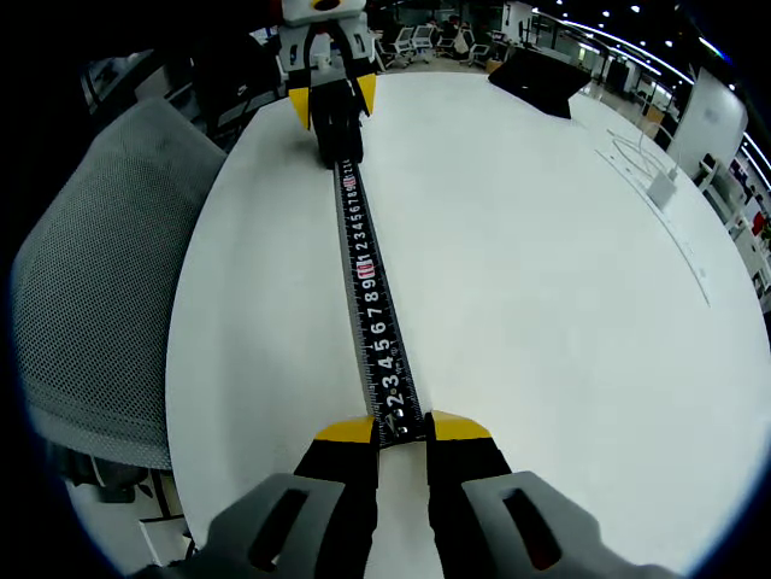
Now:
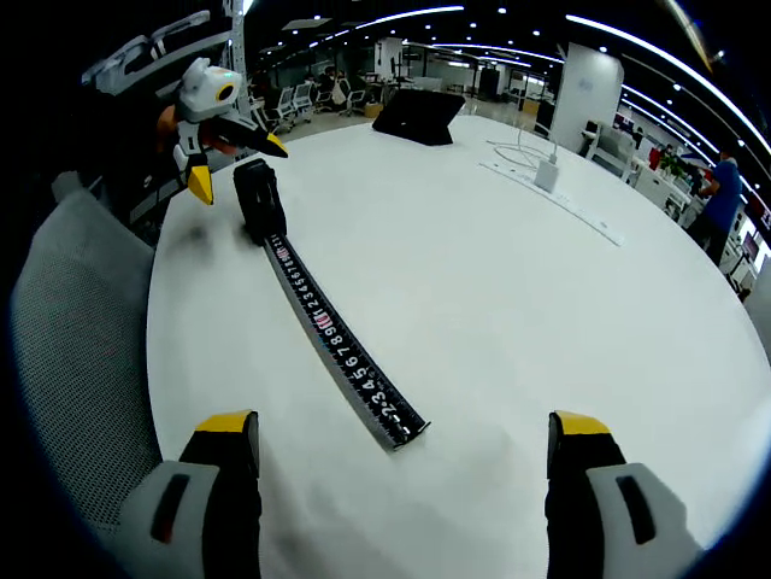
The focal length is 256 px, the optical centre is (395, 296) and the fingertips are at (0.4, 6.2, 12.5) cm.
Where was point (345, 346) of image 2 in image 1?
[377, 307]
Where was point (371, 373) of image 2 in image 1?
[394, 350]
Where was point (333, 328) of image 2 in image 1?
[372, 281]
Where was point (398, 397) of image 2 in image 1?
[410, 390]
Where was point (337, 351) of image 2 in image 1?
[367, 311]
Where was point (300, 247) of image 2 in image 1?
[377, 183]
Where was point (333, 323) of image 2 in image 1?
[374, 276]
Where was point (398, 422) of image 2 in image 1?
[397, 420]
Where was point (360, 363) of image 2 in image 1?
[387, 334]
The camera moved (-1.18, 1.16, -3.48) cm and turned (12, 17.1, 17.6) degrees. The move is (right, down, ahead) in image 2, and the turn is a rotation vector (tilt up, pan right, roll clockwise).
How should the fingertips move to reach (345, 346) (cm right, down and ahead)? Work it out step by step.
Same point in image 1: (377, 307)
Lens distortion: small
Corrected for the turn = (377, 307) rotated by (-12, -17.1, -17.6) degrees = (309, 382)
Parallax in x = 309 - 345 = -36 px
Pixels from centre = 309 - 395 = -86 px
Depth = (focal length * move right - pixels from centre * move ahead) / parallax = (256 * (-1.18) - (-86) * (-3.48)) / (-36) = (-302.08 - 299.28) / (-36) = -601.36 / (-36) = 16.7 cm
Right of the camera = (x - centre x) * depth / focal length = (345 - 395) * 16.7 / 256 = -3.3 cm
Down from the camera = (y - centre y) * depth / focal length = (346 - 296) * 16.7 / 256 = 3.3 cm
From the fingertips = (right, down, depth) - fingertips = (-3.3, 3.3, 16.7) - (0.4, 6.2, 12.5) = (-3.7, -2.9, 4.2) cm
Between the fingers? no
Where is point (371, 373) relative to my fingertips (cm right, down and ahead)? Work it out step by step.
Same point in image 1: (394, 350)
Lens distortion: small
Corrected for the turn = (394, 350) rotated by (-12, -17.1, -17.6) degrees = (341, 422)
Parallax in y = 422 - 373 = 49 px
Pixels from centre = 422 - 296 = 126 px
Depth = (focal length * move down - pixels from centre * move ahead) / parallax = (256 * 1.16 - 126 * (-3.48)) / 49 = (296.96 - (-438.48)) / 49 = 735.44 / 49 = 15.0 cm
Right of the camera = (x - centre x) * depth / focal length = (371 - 395) * 15.0 / 256 = -1.4 cm
Down from the camera = (y - centre y) * depth / focal length = (373 - 296) * 15.0 / 256 = 4.5 cm
From the fingertips = (right, down, depth) - fingertips = (-1.4, 4.5, 15.0) - (0.4, 6.2, 12.5) = (-1.8, -1.7, 2.5) cm
Between the fingers? no
